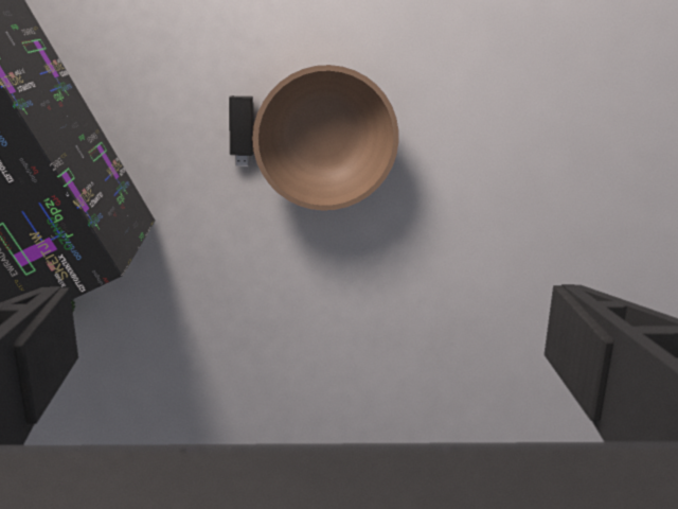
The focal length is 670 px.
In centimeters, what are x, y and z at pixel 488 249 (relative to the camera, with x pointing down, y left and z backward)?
(-0.3, -9.5, -43.3)

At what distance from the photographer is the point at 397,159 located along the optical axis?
40.7 cm

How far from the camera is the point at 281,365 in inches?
17.82

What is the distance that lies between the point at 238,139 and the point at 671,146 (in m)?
0.259

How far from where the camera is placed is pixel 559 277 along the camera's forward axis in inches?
17.44

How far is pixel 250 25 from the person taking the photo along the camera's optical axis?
374 mm

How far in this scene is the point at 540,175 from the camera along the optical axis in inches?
16.43

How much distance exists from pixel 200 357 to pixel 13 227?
168 mm

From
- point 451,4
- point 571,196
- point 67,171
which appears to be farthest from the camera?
point 571,196

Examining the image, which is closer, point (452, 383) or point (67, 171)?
point (67, 171)

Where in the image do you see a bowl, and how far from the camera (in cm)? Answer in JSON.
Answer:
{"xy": [325, 137], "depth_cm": 39.5}

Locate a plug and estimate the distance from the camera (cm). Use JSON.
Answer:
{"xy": [241, 128], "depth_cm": 38.6}

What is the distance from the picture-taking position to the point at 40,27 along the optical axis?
0.364 metres

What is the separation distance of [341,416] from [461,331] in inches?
4.01

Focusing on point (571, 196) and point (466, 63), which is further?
point (571, 196)

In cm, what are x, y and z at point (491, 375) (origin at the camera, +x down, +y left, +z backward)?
(8.3, -10.3, -46.6)

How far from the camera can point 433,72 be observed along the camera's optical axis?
0.390 m

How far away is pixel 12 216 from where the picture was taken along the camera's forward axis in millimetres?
312

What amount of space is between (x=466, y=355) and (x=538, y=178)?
0.127 metres
